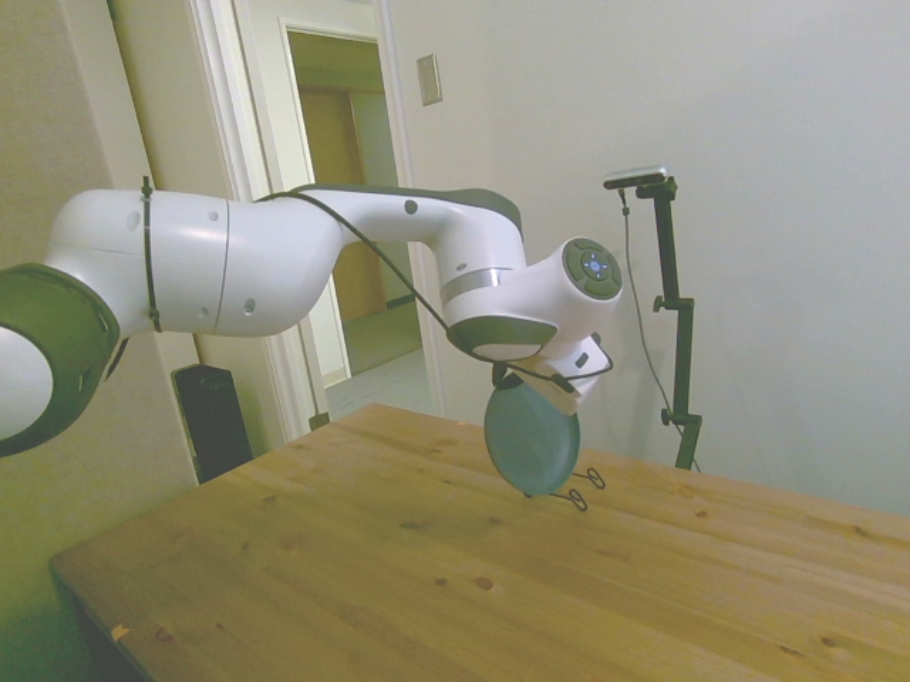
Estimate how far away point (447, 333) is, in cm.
55.3
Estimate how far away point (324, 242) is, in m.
0.452
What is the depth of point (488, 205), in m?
0.570
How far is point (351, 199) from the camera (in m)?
0.498
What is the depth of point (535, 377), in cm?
71.8
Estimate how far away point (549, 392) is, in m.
0.720
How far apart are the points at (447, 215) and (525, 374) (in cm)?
26.0
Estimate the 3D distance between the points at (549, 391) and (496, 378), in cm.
11.3
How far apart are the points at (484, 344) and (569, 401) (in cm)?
21.0
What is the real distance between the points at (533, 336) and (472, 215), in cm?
13.7
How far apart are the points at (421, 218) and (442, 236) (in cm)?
3.3
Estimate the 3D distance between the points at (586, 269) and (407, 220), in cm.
17.7
